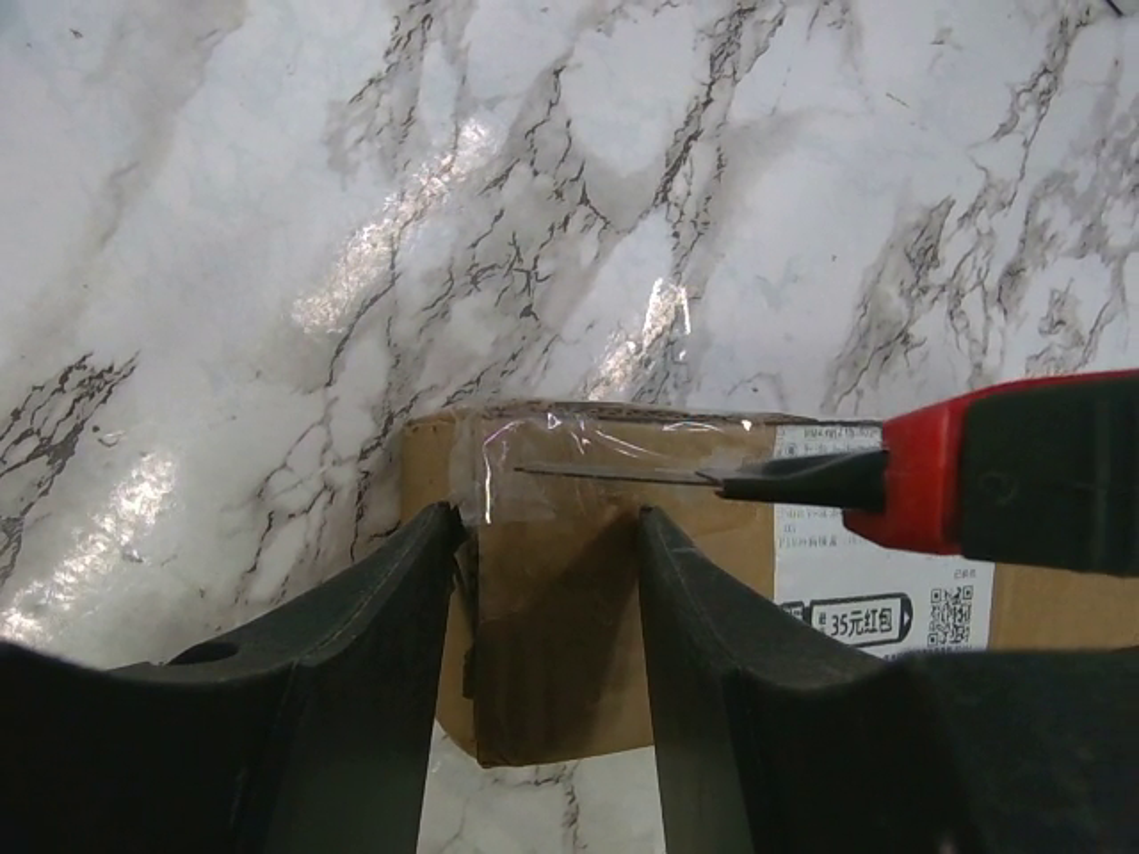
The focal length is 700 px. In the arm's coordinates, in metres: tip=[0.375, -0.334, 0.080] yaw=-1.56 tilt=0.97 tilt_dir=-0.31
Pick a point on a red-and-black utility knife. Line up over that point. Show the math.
Red-and-black utility knife: at (1015, 472)
Going straight down, the gripper lands at: (544, 523)
Offset right in the image ≈ -0.003 m
Offset up in the image ≈ 0.014 m
Image right, in the arm's axes = (cos(yaw), sin(yaw)) = (cos(-1.56), sin(-1.56)) = (0.011, -1.000)
Image up, in the arm's axes = (-sin(yaw), cos(yaw)) = (1.000, 0.011)
Move = offset right · image right + offset up · image up = -0.003 · (0.011, -1.000) + 0.014 · (1.000, 0.011) = (0.014, 0.003) m
Target = tip + move = (0.375, -0.334) + (0.014, 0.003) = (0.389, -0.331) m
Distance to move = √(0.014² + 0.003²) = 0.014 m
Already lined up (within 0.02 m)? 0.014 < 0.02, so yes
